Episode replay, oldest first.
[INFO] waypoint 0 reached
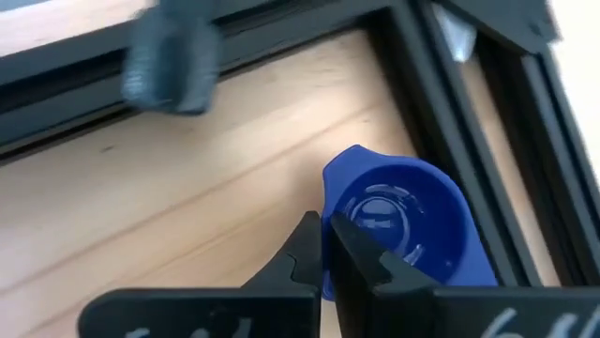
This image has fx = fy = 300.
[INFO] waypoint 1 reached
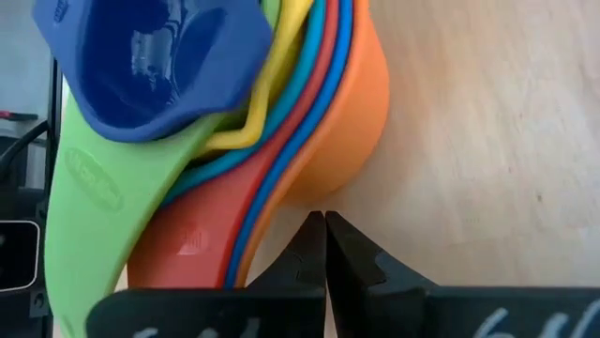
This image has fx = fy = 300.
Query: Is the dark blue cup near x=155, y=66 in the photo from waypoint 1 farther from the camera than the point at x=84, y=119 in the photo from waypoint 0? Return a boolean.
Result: false
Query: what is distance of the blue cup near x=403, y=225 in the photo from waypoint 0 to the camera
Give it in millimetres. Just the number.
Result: 124
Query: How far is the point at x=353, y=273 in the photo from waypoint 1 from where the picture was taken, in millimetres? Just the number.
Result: 67
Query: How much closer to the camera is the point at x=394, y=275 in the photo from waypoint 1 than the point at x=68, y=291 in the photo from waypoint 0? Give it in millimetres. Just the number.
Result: 37
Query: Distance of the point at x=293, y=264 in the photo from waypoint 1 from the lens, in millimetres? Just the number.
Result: 67
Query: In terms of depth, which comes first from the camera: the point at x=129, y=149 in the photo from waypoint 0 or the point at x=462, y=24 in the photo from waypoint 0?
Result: point at x=129, y=149 in the photo from waypoint 0
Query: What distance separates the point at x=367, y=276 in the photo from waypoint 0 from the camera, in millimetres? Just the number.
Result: 63
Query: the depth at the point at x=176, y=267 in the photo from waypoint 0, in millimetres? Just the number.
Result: 109
